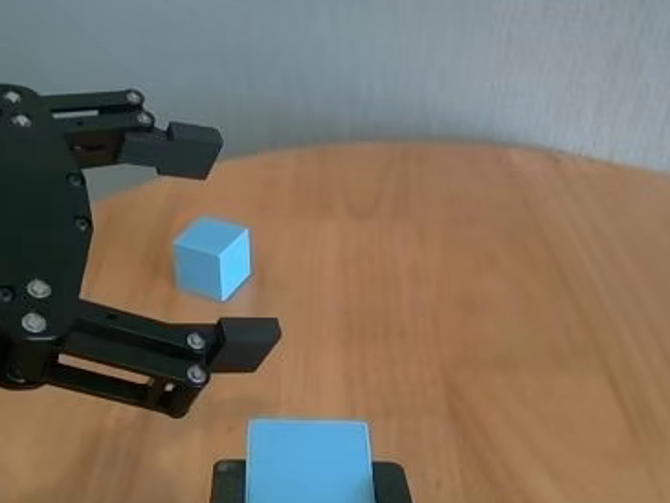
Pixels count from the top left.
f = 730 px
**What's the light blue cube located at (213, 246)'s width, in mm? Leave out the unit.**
40

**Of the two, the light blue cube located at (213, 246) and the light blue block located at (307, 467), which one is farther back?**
light blue cube

